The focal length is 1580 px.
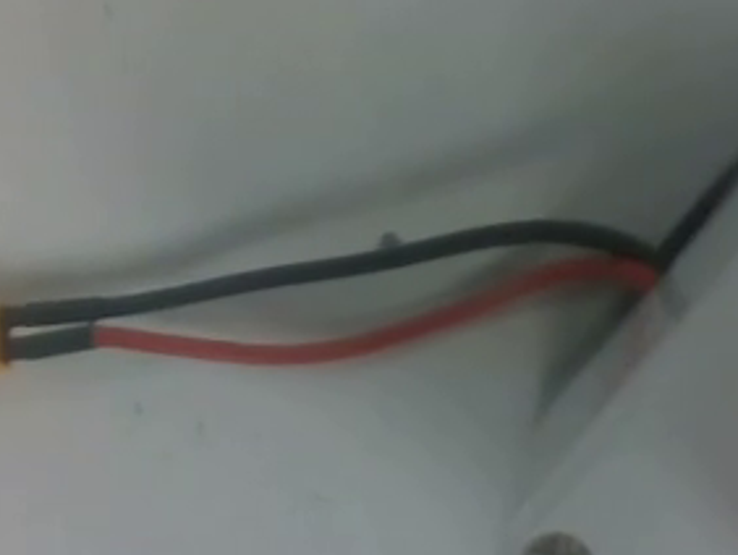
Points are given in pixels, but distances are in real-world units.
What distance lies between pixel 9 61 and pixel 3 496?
6.7cm

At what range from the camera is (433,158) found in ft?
0.74

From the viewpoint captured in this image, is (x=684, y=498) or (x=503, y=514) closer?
(x=684, y=498)

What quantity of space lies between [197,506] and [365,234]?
0.05 m

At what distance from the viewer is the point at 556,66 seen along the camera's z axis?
22.0cm

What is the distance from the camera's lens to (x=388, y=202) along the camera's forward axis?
0.23m

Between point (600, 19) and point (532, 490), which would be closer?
point (532, 490)

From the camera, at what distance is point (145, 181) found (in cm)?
23.4

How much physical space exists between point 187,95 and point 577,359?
0.223ft

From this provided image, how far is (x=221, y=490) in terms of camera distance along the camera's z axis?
0.24 metres

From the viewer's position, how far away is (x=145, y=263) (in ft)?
0.77

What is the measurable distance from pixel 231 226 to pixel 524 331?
0.04 m

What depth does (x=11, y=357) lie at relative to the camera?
236 mm

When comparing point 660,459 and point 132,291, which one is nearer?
point 660,459

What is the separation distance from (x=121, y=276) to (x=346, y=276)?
3.4cm

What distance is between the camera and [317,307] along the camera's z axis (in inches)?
9.11

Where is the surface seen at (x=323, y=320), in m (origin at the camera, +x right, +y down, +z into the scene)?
(-0.007, 0.006, 0.232)

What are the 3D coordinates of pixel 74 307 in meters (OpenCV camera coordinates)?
(-0.044, 0.005, 0.235)

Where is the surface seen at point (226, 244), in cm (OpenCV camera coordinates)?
(-2.1, -0.5, 23.3)

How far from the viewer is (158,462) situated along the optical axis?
9.45 inches
